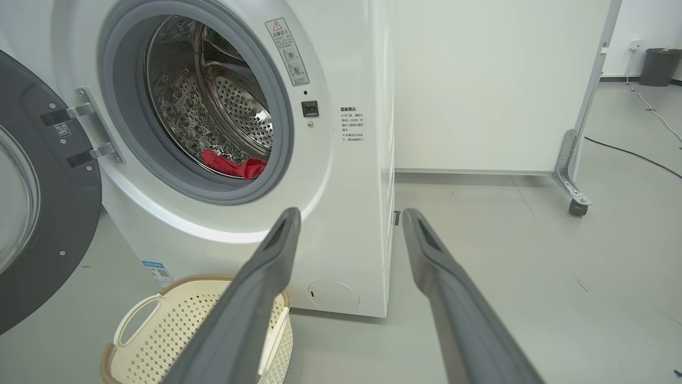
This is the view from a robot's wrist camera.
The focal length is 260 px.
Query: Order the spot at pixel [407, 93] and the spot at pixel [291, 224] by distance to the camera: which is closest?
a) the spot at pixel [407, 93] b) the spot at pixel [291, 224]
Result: b) the spot at pixel [291, 224]
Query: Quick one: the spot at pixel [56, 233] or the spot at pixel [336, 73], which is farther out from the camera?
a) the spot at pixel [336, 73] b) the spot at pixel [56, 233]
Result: b) the spot at pixel [56, 233]
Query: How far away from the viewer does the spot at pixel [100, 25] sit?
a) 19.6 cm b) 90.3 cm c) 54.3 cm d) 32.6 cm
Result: d) 32.6 cm
